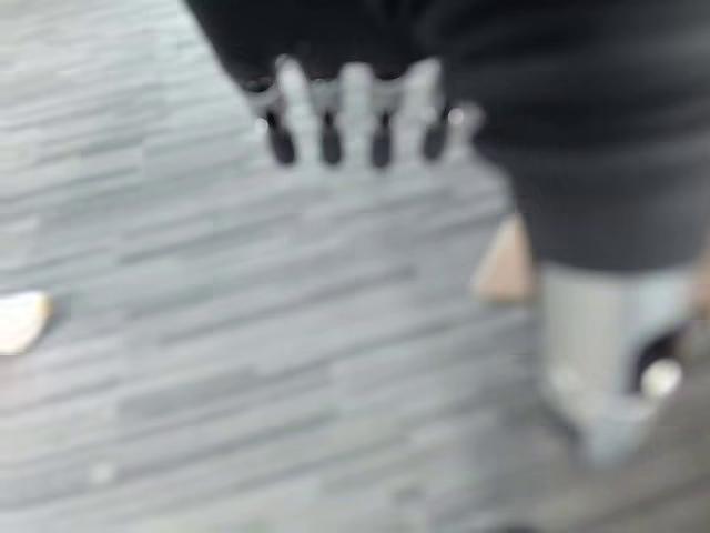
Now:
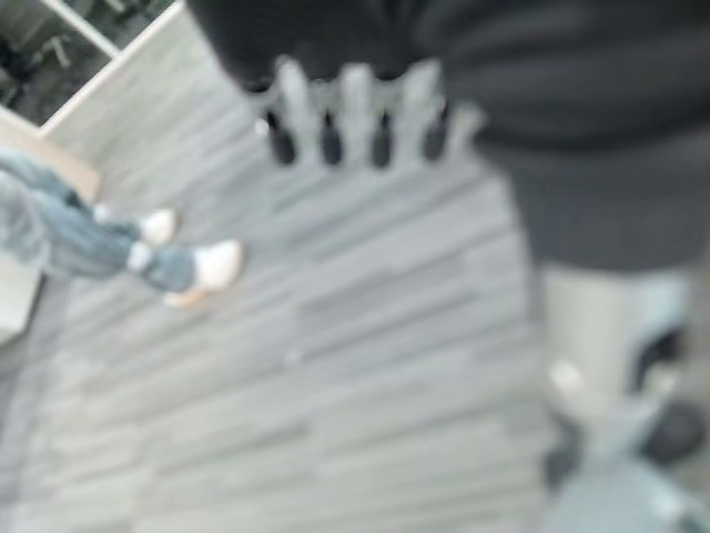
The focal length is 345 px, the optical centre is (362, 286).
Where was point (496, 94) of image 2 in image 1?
on the gripper
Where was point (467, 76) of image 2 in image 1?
on the gripper
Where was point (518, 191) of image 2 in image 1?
on the gripper
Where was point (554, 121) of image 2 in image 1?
on the gripper
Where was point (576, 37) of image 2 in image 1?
on the gripper
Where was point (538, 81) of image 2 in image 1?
on the gripper
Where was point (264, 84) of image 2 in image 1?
on the gripper
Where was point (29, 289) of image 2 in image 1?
out of view
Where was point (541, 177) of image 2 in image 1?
on the gripper
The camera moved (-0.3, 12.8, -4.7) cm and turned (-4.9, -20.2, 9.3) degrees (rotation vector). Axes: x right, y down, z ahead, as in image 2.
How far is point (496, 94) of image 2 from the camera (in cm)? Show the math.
Same point in image 1: it moves with the camera, so can't triangulate
Estimated depth: about 7.0 cm
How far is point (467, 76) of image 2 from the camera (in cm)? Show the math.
Same point in image 1: it moves with the camera, so can't triangulate
Estimated depth: about 7.1 cm
